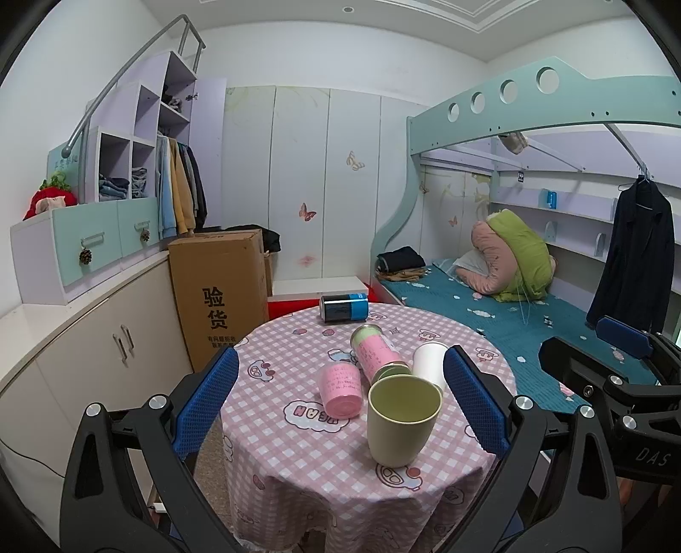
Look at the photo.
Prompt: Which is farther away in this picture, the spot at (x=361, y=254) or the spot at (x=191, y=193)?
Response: the spot at (x=361, y=254)

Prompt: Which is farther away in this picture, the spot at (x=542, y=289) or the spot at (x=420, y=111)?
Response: the spot at (x=420, y=111)

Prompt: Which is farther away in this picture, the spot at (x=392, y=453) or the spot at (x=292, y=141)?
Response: the spot at (x=292, y=141)

